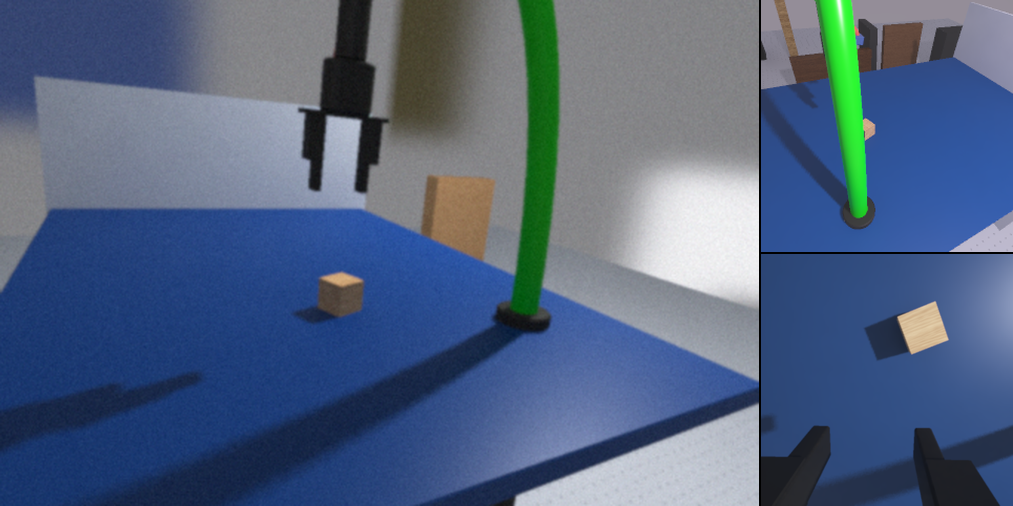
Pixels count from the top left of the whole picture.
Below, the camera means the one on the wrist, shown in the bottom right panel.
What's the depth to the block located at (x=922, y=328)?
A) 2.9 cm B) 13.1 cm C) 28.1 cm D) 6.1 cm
C)
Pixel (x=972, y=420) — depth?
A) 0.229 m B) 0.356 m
B)
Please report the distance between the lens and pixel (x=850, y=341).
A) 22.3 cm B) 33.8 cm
B)
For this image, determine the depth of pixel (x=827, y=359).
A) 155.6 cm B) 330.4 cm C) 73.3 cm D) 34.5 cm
D)
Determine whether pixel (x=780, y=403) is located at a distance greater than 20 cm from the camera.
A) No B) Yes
B)
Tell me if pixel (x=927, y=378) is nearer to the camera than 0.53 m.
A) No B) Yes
B)
